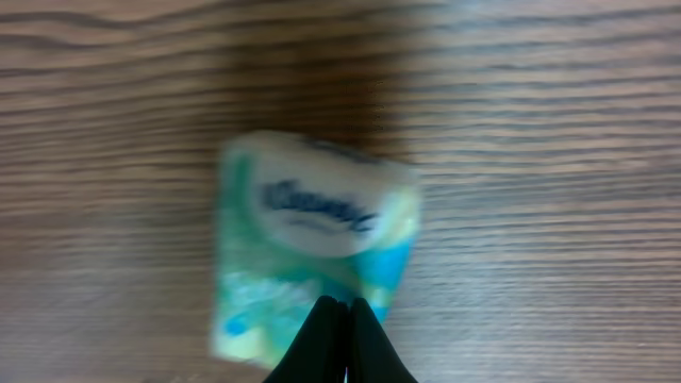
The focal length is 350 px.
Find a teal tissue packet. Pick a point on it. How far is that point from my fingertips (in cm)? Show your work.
Where the fingertips would meet: at (338, 314), depth ≈ 9.5 cm
Teal tissue packet: at (320, 202), depth ≈ 9.1 cm
Ahead = object depth - fingertip depth = 9.1 - 9.5 = -0.4 cm
Right of the fingertips ≈ -0.4 cm
Down from the fingertips ≈ -3.1 cm
Distance = √(ahead² + right² + down²) = √((-0.4)² + (-0.4)² + (-3.1)²) = 3.2 cm
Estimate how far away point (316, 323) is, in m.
0.07
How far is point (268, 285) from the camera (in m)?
0.10
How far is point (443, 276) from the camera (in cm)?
12.4
